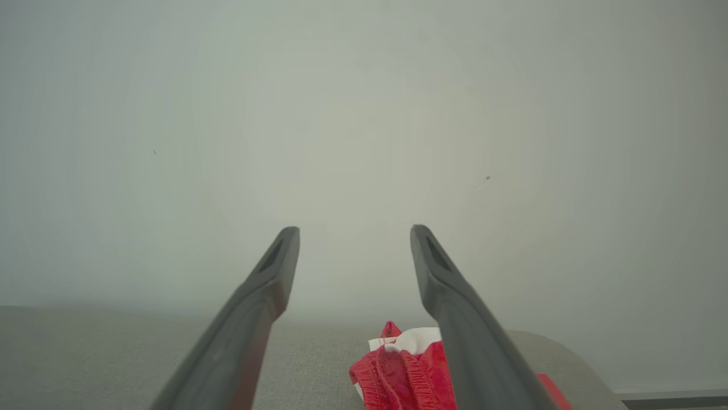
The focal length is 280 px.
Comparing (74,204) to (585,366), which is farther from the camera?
(74,204)

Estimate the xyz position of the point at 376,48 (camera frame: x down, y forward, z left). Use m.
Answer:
(-0.273, 0.428, -0.017)

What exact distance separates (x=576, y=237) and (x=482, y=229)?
0.169 m

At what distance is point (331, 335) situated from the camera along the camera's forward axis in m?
0.409

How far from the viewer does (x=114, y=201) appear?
20.63 inches

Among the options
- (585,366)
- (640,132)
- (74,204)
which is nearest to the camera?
(585,366)

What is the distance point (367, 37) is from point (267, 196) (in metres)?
0.307

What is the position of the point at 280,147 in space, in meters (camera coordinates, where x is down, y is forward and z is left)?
(-0.135, 0.479, 0.147)

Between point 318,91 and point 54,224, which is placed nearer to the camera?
point 318,91

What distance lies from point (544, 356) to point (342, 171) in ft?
1.347

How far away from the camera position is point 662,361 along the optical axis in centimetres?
54.9

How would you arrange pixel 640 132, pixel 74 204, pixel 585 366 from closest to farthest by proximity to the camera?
1. pixel 585 366
2. pixel 640 132
3. pixel 74 204

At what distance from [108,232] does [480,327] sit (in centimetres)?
72.1

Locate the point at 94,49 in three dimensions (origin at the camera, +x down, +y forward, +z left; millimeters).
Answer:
(-301, 449, 464)

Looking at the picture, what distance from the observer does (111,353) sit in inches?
13.99

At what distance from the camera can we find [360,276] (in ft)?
1.770

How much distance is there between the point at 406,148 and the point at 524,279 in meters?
0.329

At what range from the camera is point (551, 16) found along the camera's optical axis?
1.305 feet

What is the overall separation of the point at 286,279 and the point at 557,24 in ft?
1.769

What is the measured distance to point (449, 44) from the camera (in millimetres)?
419

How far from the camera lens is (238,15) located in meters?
0.424

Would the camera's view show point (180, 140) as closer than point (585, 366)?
No

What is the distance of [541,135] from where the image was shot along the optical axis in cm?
44.6
